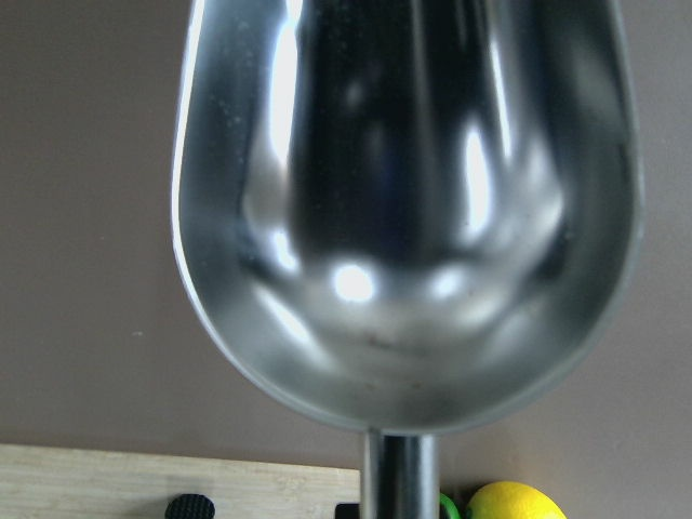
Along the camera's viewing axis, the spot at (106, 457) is 34 cm out.
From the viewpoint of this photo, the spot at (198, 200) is 15 cm away.
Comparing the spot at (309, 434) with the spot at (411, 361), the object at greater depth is the spot at (309, 434).
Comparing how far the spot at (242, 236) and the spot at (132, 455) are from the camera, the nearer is the spot at (242, 236).
